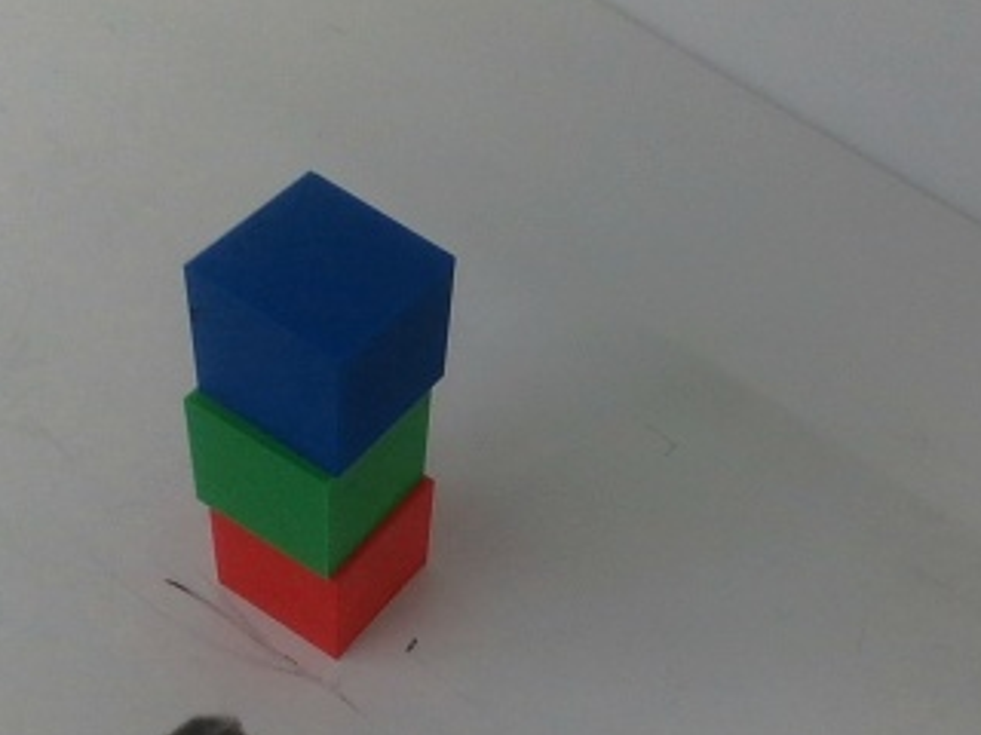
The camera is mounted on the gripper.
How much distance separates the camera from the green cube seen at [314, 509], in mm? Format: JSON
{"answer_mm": 400}

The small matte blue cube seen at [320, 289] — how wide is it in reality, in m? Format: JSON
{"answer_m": 0.071}

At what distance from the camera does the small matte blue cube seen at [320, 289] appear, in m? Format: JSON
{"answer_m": 0.357}

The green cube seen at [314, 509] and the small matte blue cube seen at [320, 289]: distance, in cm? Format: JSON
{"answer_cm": 7.4}

